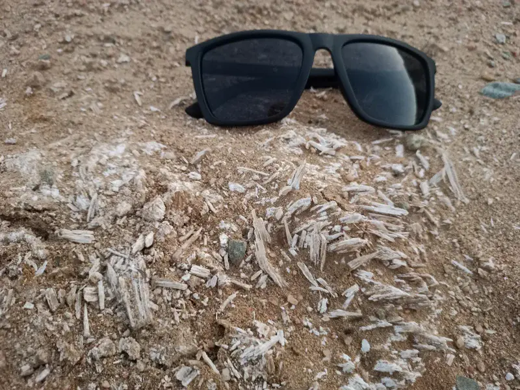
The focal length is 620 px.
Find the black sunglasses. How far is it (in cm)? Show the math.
Pixel: (289, 71)
Endpoints: (192, 73), (433, 82)
Size in pixels = sqrt((433 - 192)^2 + (82 - 73)^2) = 241 px
True size: about 14.0 cm
Depth = focal length * true size / size in pixels = 620 * 14.0 / 241 = 36.0 cm
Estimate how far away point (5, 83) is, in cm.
34.4
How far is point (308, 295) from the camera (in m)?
0.27
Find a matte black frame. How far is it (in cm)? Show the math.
Pixel: (307, 67)
Endpoints: (186, 63), (433, 78)
Size in pixels = sqrt((433 - 186)^2 + (78 - 63)^2) = 247 px
True size: about 14.3 cm
Depth = focal length * true size / size in pixels = 620 * 14.3 / 247 = 35.9 cm
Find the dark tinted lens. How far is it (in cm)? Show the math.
Pixel: (250, 78)
Endpoints: (205, 95), (302, 57)
Size in pixels = sqrt((302 - 205)^2 + (95 - 57)^2) = 104 px
True size: about 6.0 cm
Depth = focal length * true size / size in pixels = 620 * 6.0 / 104 = 35.8 cm
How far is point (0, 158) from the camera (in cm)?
29.5
